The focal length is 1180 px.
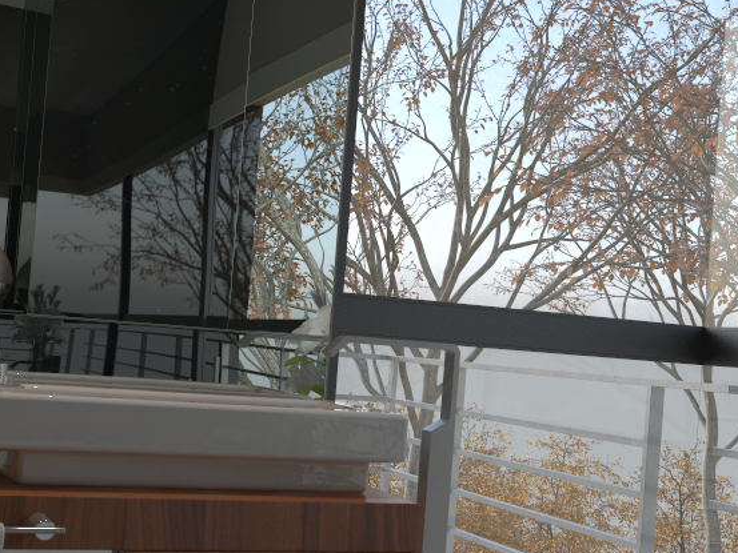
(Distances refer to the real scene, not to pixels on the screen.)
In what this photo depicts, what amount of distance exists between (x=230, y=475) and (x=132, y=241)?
54 cm

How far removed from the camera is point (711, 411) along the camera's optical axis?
32.9 meters

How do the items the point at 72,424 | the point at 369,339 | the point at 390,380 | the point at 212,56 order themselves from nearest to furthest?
the point at 72,424 < the point at 369,339 < the point at 212,56 < the point at 390,380

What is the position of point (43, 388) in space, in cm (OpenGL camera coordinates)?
(-59, -20, -212)

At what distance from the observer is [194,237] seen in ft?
7.67

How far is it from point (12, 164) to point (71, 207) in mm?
271

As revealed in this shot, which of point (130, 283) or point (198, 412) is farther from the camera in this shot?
point (130, 283)

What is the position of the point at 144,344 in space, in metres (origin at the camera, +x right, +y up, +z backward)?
(-0.44, -0.13, -2.31)

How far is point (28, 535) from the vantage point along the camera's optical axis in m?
1.76

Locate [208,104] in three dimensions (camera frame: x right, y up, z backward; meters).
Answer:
(-0.32, 0.34, -2.36)

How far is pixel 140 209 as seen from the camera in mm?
2298

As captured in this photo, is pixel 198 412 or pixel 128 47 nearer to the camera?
pixel 198 412

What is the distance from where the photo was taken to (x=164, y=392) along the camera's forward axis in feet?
7.26

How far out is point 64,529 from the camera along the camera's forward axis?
1710mm

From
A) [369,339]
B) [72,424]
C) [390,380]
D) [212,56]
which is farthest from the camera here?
[390,380]

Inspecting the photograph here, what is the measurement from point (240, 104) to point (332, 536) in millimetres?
909

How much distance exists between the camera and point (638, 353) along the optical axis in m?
2.81

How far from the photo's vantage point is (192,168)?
2.34 metres

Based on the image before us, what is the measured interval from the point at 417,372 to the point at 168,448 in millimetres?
3143

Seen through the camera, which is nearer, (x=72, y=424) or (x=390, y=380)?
(x=72, y=424)

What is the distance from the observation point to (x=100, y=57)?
7.46 feet

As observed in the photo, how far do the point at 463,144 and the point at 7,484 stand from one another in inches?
880

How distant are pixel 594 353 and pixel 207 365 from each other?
0.94 metres
